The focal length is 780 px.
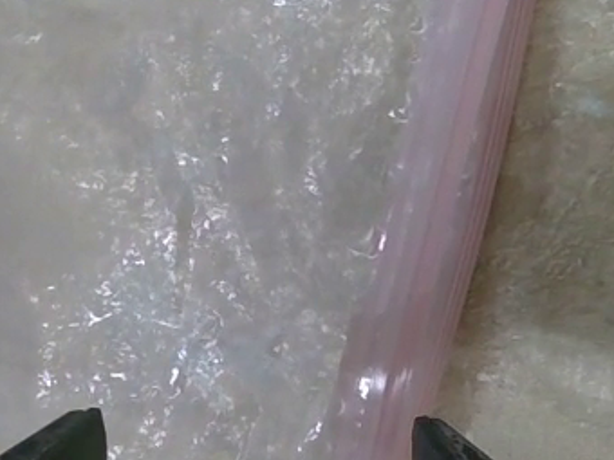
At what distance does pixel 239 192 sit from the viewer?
0.20m

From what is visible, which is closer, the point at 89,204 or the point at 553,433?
the point at 553,433

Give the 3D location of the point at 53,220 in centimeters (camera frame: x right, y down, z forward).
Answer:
(-7.7, -0.3, 23.7)

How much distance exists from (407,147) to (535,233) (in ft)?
0.11

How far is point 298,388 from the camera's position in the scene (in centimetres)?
20.7

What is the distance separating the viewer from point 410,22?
0.547ft

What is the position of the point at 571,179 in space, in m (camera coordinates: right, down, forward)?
(0.053, -0.010, 0.159)

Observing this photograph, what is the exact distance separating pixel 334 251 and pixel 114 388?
9.7 centimetres

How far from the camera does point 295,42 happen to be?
0.18m

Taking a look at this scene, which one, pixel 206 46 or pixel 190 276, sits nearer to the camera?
pixel 206 46

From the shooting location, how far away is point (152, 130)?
209mm

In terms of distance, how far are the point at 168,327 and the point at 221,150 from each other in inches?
2.27

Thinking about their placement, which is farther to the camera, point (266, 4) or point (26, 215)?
point (26, 215)

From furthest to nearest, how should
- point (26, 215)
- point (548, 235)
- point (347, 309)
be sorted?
point (26, 215) → point (347, 309) → point (548, 235)

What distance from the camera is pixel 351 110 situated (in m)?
0.18

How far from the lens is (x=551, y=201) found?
16.2cm

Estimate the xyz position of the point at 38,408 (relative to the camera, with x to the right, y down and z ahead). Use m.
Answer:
(-0.094, 0.062, 0.265)

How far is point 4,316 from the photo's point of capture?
26.2 cm

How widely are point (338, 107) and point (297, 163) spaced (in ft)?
0.06

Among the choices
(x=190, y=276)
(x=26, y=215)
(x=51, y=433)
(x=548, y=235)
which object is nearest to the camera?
(x=51, y=433)

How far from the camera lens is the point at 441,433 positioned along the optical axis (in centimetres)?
12.8

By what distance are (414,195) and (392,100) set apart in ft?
0.07

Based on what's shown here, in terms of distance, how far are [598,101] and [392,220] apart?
5.0cm
